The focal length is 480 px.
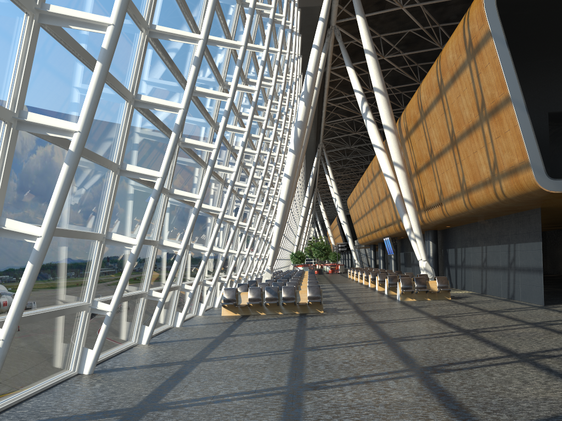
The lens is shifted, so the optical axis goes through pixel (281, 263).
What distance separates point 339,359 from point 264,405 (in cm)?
267

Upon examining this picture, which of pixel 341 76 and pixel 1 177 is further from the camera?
pixel 341 76

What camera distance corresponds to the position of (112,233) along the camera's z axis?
7.67 m

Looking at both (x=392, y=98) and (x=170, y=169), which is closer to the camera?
(x=170, y=169)

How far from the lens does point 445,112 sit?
1571cm

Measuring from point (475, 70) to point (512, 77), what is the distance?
60.3 inches

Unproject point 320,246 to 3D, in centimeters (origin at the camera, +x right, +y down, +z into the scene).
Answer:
(454, -189, 5525)

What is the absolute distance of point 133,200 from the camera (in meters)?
8.70

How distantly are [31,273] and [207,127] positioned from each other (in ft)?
27.8

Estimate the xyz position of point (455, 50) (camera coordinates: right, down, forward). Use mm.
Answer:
(4903, -5979, 13613)

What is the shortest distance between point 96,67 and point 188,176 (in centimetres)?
697

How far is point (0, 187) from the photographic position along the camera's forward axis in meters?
4.93

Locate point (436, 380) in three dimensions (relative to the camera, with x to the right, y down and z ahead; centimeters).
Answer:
(209, 158, 652)

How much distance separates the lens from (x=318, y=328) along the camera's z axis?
11.8 m

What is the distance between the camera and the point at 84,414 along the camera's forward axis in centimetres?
556

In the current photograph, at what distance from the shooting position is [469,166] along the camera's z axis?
49.3ft

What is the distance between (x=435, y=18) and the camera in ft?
107

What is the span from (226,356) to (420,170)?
1477cm

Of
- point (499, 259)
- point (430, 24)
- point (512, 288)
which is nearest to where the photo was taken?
point (512, 288)

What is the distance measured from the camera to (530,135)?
1137 centimetres

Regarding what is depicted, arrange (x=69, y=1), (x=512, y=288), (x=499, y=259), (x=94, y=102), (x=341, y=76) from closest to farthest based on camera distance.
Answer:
(x=94, y=102) < (x=69, y=1) < (x=512, y=288) < (x=499, y=259) < (x=341, y=76)

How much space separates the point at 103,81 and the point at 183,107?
2.71m

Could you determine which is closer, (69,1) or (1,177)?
(1,177)
